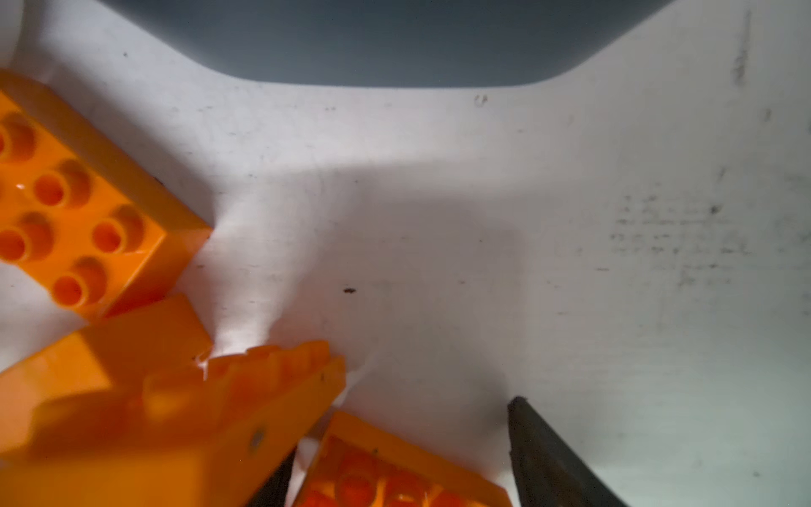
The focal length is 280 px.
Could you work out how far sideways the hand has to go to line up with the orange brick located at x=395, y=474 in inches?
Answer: left by 0.1 in
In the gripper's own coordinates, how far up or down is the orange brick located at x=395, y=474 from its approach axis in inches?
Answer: down by 0.4 in
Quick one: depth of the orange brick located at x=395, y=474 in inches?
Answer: about 3.5 in
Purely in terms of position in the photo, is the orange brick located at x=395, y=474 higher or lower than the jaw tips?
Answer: lower
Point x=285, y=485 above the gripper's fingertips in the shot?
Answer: no
